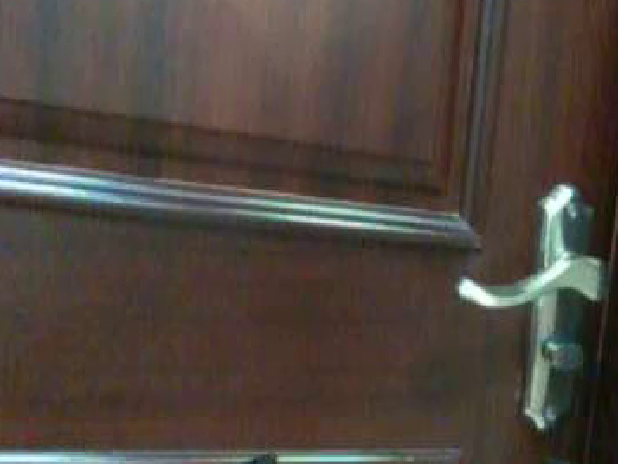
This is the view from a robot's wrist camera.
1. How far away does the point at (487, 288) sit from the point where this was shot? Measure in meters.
About 0.37 meters.
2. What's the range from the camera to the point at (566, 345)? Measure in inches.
Approximately 16 inches.
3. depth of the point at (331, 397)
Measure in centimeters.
The depth is 41 centimeters.
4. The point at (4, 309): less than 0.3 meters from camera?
No.
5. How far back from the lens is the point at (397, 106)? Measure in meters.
0.40 meters.
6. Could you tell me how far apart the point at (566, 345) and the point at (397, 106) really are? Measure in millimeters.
Around 190 millimeters, point to point.
